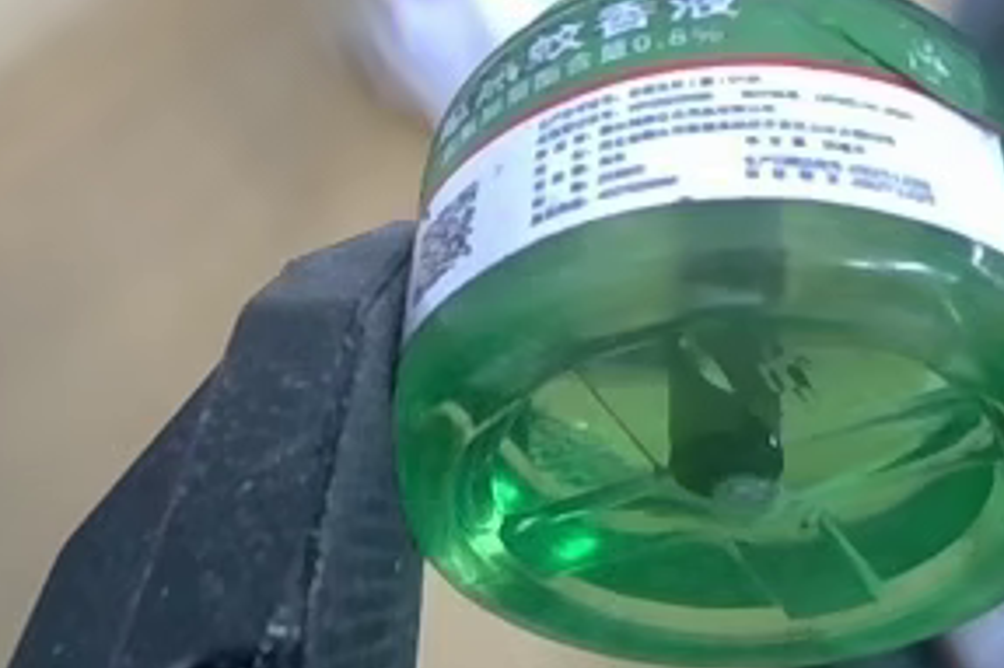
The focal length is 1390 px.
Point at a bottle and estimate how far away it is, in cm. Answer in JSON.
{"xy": [729, 295], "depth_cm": 6.8}
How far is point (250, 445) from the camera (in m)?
0.068
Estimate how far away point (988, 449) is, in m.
0.076
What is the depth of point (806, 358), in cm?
7.0
